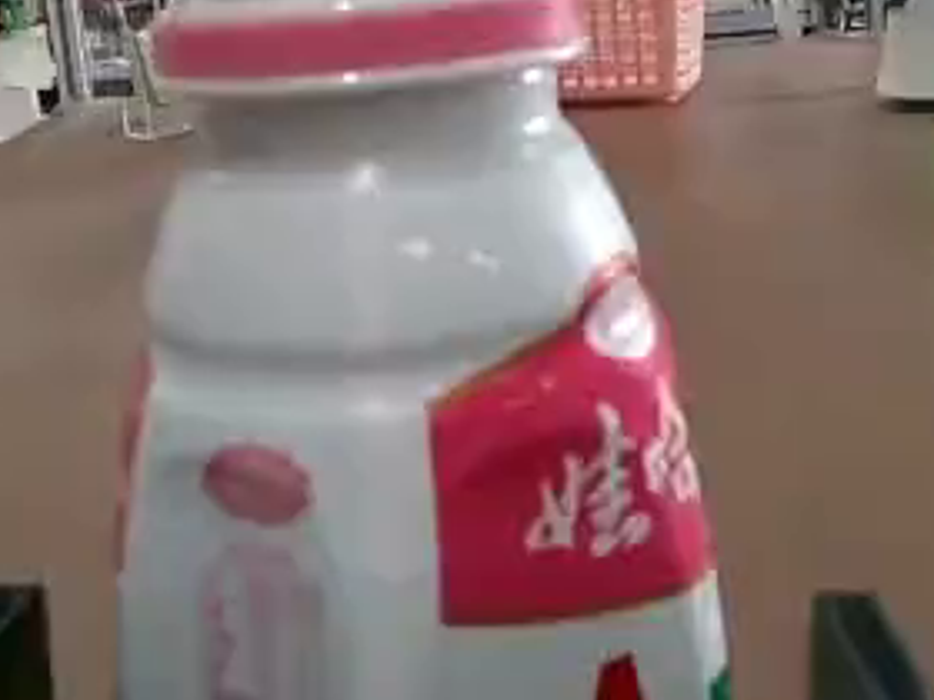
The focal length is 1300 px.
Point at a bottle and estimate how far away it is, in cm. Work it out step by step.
Position in the image: (425, 638)
Endpoints: (128, 442), (681, 415)
Span in pixels = √((681 − 128)² + (442 − 415)²) = 554 px
True span ≈ 5.5 cm
Distance from the camera = focal length × true span / span in pixels = 1300 × 5.5 / 554 = 12.9 cm
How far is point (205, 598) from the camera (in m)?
0.13
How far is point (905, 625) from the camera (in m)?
0.35
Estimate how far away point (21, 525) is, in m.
0.46
